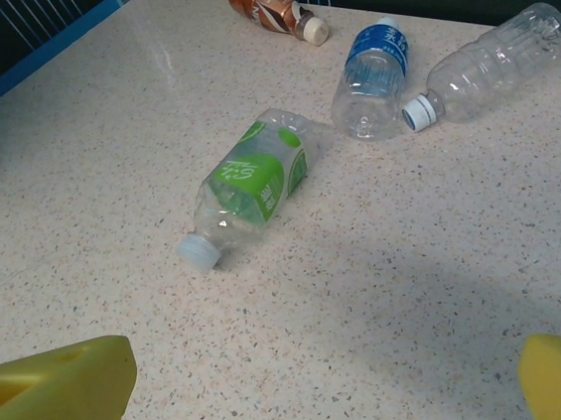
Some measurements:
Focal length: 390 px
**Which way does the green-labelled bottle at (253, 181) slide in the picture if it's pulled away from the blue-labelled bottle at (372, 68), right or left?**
Left

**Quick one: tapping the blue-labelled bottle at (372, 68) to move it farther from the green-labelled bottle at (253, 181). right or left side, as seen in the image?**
Left

